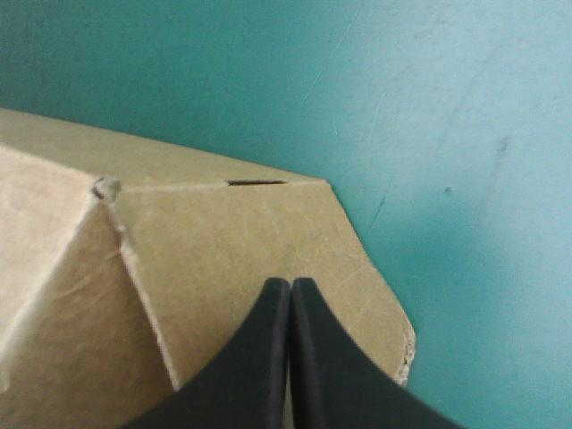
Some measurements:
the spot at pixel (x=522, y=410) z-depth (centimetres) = 23.7
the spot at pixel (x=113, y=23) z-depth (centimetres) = 33.0
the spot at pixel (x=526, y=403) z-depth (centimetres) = 23.6
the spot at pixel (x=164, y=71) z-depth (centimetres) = 31.5
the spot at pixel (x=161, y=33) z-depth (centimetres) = 31.7
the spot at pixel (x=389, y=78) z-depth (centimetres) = 26.4
